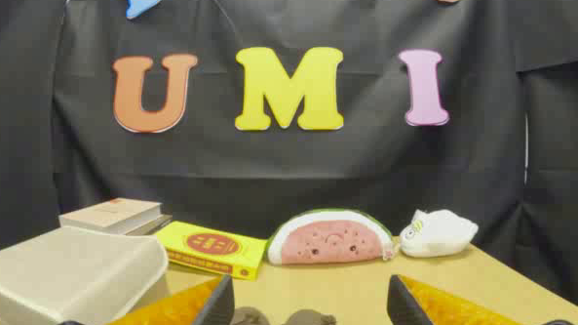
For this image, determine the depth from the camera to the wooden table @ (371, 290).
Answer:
0.572 meters
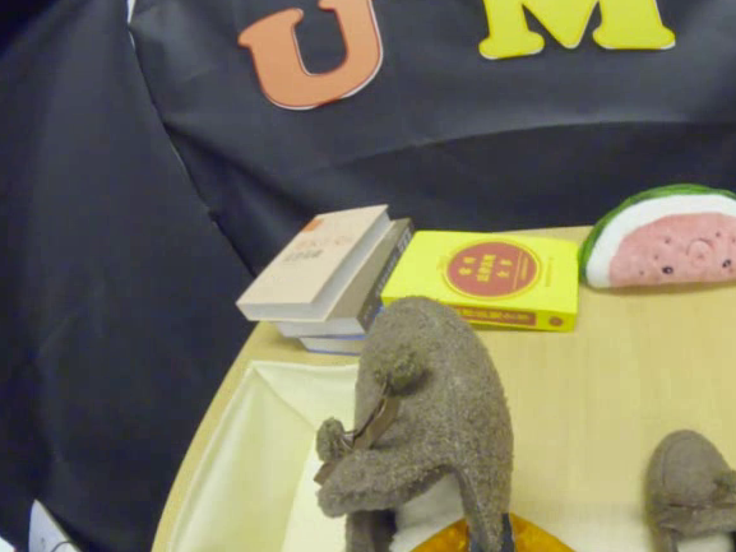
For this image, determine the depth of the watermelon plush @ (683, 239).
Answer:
0.413 meters
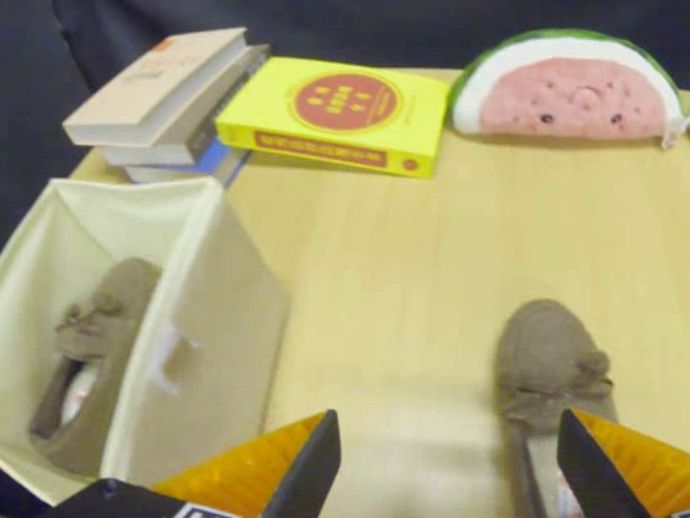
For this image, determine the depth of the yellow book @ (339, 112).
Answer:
0.502 meters
